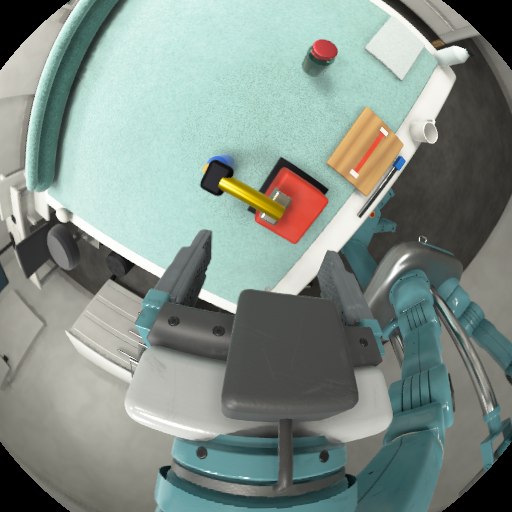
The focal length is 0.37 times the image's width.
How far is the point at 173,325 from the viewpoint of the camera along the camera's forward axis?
0.063 m

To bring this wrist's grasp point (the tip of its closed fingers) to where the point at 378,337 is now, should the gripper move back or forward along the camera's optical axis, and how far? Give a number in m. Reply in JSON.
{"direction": "back", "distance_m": 0.077}

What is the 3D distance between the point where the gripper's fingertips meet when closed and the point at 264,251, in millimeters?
522

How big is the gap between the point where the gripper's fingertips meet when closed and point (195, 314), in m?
0.098

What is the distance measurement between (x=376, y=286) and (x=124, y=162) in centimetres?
97.0

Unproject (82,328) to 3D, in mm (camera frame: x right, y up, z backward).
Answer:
(-1707, -713, -1223)

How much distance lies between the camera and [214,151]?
50.0cm

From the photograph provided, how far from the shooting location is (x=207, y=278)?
0.767 m

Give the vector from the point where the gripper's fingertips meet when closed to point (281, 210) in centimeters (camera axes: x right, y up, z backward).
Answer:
(4.1, 9.0, -21.7)

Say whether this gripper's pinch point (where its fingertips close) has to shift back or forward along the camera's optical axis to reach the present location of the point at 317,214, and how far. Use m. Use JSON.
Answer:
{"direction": "forward", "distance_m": 0.310}

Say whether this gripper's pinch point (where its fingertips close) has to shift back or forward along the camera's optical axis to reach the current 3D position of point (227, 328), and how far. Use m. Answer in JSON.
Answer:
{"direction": "back", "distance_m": 0.091}

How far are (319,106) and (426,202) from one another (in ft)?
5.161

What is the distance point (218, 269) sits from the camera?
2.419 ft

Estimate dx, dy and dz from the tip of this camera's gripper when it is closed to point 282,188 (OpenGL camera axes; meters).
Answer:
(0.054, 0.162, -0.281)

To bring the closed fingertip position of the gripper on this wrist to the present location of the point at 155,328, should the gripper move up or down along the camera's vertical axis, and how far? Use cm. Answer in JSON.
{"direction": "down", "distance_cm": 2.9}

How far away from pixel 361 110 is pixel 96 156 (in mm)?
946

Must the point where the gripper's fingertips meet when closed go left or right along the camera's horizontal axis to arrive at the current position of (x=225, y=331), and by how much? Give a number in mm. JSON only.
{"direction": "left", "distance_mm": 21}

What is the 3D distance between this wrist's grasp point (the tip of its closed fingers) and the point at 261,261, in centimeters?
54.6

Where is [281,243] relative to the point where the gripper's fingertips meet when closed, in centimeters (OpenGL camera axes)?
(7.8, 4.2, -49.9)

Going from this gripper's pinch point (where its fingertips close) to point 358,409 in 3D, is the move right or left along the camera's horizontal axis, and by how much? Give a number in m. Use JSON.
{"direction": "right", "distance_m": 0.024}
